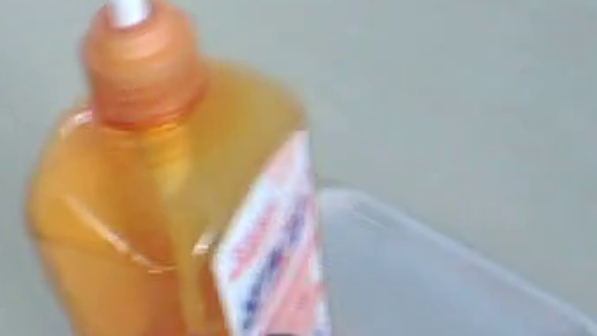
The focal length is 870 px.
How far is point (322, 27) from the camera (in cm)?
65.7
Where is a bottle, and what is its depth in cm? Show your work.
Pixel: (173, 209)
Endpoints: (31, 228), (306, 137)
Size in the image = sqrt((306 - 31)**2 + (228 - 137)**2) = 290 px
True size ~ 9.8 cm
Distance from the camera = focal length * true size / size in the image = 870 * 9.8 / 290 = 29.4 cm
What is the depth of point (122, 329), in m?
0.303
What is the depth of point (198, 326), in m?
0.278
